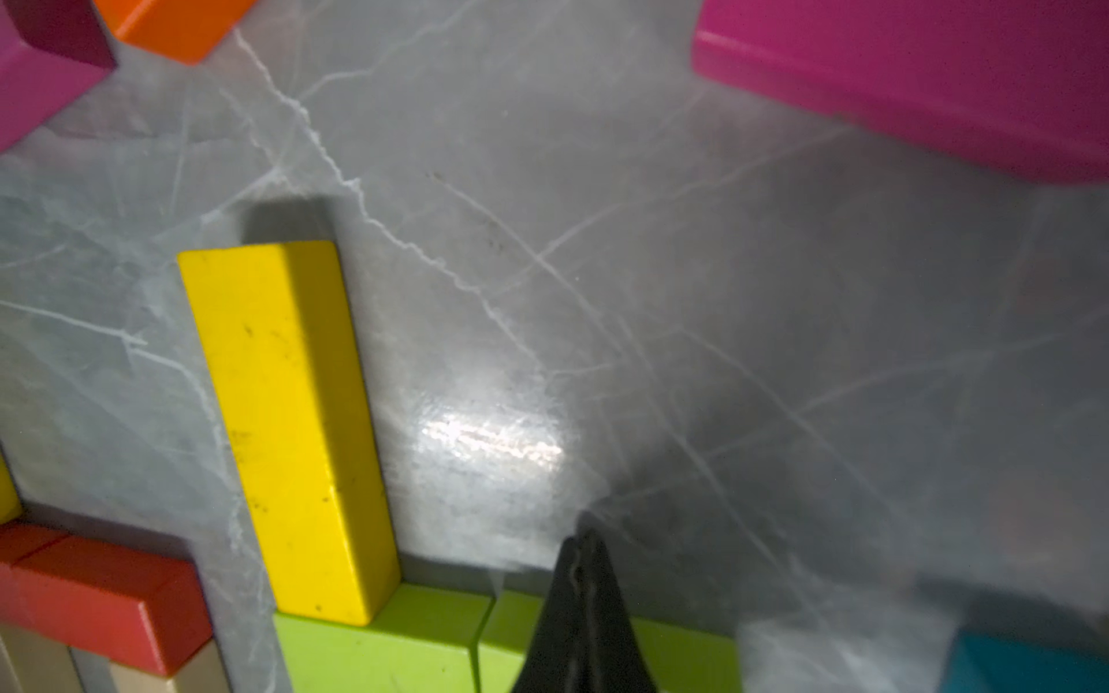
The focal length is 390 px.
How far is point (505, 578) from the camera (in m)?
0.104
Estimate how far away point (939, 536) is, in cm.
7.7
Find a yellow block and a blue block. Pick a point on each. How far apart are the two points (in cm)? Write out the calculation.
Yellow block: pixel (267, 297), depth ≈ 8.3 cm
Blue block: pixel (991, 665), depth ≈ 7.5 cm
Offset in the image plane ≈ 16.0 cm
Depth offset = 8.3 - 7.5 = 0.8 cm
Straight-line distance = √(offset in the image plane² + depth offset²) = √(16.0² + 0.8²) = 16.0 cm
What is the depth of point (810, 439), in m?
0.078
